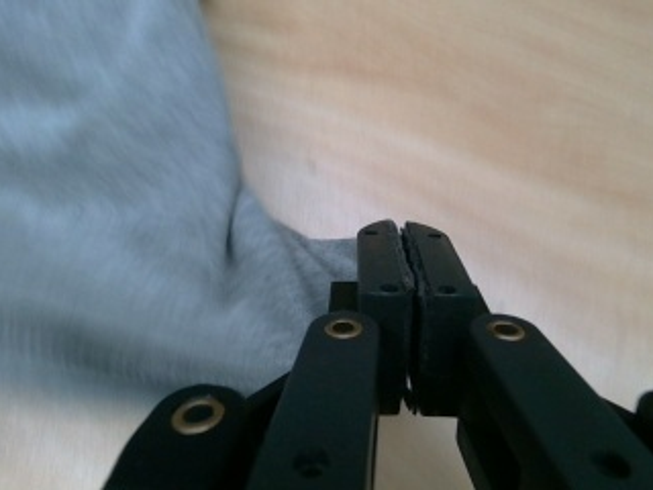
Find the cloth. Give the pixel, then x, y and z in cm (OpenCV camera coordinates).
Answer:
(74,205), at (-6.4, -1.0, 11.8)

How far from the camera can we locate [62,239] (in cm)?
11.1

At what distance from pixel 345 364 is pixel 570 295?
96 mm

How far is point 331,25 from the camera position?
17.9 cm

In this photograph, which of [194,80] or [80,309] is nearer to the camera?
[80,309]

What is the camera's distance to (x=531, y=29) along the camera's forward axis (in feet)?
0.586

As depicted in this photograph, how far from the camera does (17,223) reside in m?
0.114

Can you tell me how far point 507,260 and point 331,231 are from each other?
0.055m

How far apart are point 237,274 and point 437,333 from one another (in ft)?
0.168

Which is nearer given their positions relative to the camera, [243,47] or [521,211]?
[521,211]

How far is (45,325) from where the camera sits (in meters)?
0.099

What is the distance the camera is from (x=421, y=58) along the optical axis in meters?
0.171

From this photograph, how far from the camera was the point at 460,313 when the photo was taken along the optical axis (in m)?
0.075

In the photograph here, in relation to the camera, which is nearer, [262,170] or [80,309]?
[80,309]

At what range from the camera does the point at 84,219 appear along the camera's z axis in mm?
115

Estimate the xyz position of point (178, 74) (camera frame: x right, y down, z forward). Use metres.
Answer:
(-0.045, -0.053, 0.140)

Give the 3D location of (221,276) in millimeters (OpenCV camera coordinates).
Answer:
(-24, 7, 106)

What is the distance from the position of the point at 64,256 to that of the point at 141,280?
0.066 feet
